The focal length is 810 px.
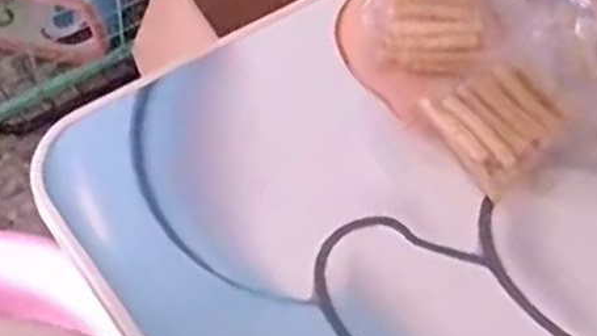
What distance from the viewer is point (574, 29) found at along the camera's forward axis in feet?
1.355

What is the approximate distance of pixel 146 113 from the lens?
0.388m

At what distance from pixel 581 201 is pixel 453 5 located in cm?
11.7

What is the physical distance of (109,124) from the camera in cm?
38.2

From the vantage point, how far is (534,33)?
1.346 ft

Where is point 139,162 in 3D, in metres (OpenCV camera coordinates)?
(-0.074, -0.003, 0.374)

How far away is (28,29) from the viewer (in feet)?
3.604

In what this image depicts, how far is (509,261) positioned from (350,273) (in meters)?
0.072

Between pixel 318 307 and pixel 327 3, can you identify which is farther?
pixel 327 3

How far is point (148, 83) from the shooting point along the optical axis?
402mm

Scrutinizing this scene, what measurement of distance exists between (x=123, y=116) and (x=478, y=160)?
17.0 centimetres

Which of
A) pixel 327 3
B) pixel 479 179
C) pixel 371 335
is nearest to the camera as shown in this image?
pixel 371 335

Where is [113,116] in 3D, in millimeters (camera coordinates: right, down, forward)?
(-89, -25, 387)

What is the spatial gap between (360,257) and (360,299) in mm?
20

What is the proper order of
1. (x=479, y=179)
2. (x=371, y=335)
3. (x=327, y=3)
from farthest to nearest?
(x=327, y=3) > (x=479, y=179) > (x=371, y=335)

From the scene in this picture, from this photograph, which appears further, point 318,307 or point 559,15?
point 559,15

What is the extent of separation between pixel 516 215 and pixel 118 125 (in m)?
0.191

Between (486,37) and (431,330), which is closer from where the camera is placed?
(431,330)

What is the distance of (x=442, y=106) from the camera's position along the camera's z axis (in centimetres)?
38.9

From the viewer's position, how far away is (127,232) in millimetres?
354

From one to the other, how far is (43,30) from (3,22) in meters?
0.059

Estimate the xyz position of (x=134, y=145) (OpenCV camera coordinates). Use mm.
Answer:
(-77, -11, 380)

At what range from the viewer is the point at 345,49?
16.94 inches
